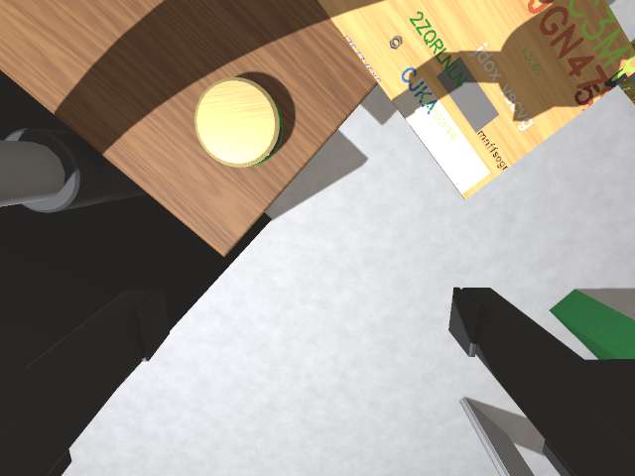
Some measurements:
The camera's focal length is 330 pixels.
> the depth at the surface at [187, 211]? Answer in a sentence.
The surface at [187, 211] has a depth from the camera of 379 mm.
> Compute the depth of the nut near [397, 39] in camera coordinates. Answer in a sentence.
Looking through the camera, the nut near [397, 39] is about 324 mm away.
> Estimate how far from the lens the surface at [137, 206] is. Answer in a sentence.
From where the picture was taken, the surface at [137, 206] is about 640 mm away.
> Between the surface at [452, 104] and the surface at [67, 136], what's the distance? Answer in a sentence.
The distance separating the surface at [452, 104] and the surface at [67, 136] is roughly 419 mm.
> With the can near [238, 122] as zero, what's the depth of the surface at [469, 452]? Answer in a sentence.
The front-to-back separation from the can near [238, 122] back to the surface at [469, 452] is 1208 mm.
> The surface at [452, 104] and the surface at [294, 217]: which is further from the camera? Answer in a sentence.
Of the surface at [452, 104] and the surface at [294, 217], the camera is farther from the surface at [294, 217].
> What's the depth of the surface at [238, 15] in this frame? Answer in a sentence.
The estimated depth of the surface at [238, 15] from the camera is 329 mm.
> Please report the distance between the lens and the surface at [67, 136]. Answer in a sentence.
In camera coordinates, the surface at [67, 136] has a depth of 361 mm.
